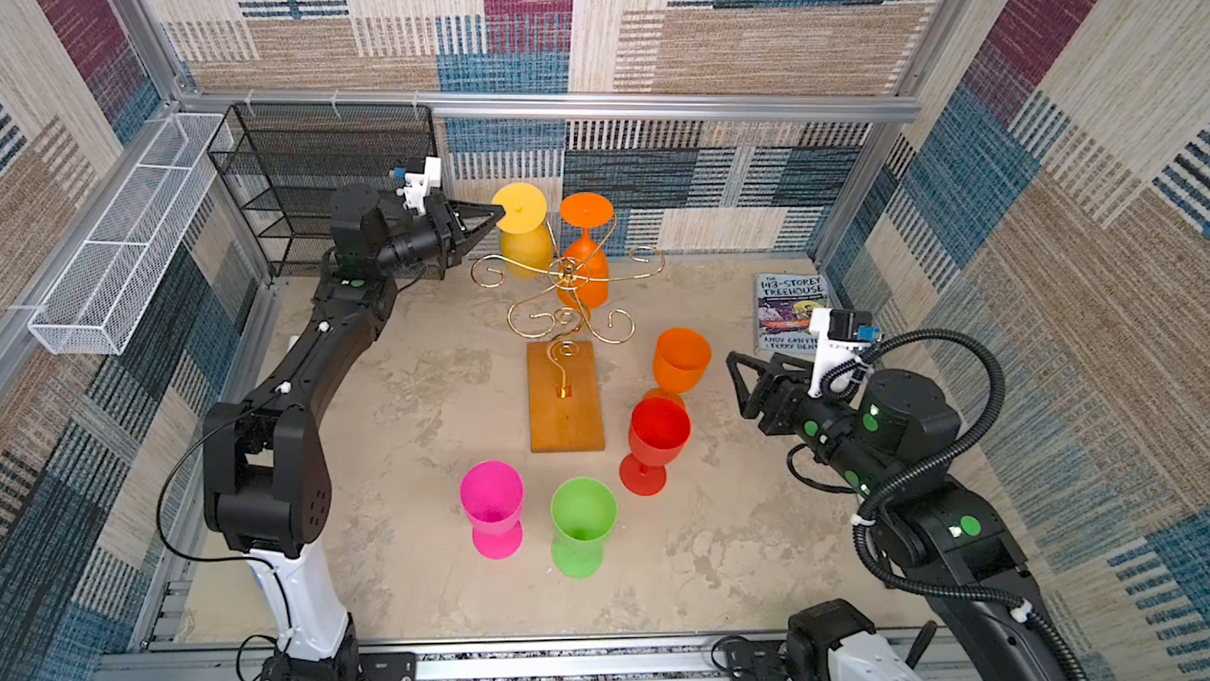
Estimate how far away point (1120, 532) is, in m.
0.654
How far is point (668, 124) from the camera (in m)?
1.045
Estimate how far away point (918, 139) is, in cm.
97.4
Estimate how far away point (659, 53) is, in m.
0.935
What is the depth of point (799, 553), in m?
0.854
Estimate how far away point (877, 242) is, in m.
1.091
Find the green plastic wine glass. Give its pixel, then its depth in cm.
(585, 512), 81.1 cm
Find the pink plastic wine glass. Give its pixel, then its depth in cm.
(492, 492), 81.1 cm
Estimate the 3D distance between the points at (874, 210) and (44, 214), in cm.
130.8
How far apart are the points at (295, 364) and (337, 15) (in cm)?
58.7
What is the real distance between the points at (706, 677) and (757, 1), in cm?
96.0
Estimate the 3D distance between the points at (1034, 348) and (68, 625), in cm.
127.9
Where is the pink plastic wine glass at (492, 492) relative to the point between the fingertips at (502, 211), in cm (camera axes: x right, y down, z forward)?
-1.5, 38.7, 2.9
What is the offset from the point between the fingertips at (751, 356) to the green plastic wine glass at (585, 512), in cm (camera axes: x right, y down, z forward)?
-18.4, 22.5, 12.1
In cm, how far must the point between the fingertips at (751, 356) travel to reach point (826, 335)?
11.5
